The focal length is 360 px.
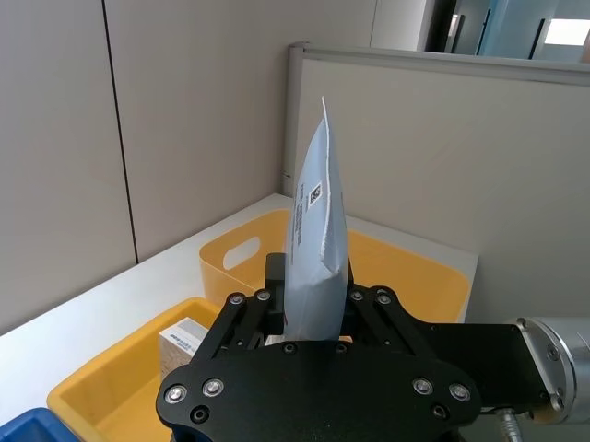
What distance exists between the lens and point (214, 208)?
77.7cm

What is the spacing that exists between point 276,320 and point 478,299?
0.783 meters

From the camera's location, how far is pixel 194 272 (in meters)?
0.628

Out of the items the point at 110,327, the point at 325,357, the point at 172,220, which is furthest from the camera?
the point at 172,220

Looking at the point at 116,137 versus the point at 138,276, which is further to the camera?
the point at 138,276

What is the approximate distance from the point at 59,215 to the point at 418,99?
2.169 ft

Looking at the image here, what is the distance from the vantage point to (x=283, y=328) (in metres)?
0.151

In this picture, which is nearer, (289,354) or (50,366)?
(289,354)

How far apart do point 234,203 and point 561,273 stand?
68.9cm

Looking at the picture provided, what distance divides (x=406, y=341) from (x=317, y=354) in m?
0.035

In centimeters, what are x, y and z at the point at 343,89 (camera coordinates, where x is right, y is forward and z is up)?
(10.9, 80.3, 29.3)

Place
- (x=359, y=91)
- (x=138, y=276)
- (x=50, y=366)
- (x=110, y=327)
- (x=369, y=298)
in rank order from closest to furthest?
(x=369, y=298) < (x=50, y=366) < (x=110, y=327) < (x=138, y=276) < (x=359, y=91)

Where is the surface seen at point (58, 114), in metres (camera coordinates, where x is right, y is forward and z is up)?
(-0.284, 0.433, 0.130)

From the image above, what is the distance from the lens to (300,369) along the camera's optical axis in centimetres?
11.6

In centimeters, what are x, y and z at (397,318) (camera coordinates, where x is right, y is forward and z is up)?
(4.1, 14.3, -3.8)

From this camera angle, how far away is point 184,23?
556 millimetres

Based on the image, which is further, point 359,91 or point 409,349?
point 359,91

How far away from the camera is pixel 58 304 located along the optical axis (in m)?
0.520

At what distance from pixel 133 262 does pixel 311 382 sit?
1.918 feet

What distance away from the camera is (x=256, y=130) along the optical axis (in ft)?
2.672

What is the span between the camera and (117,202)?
1.818ft

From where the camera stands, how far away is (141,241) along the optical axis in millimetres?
626

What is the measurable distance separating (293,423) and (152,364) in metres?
0.349
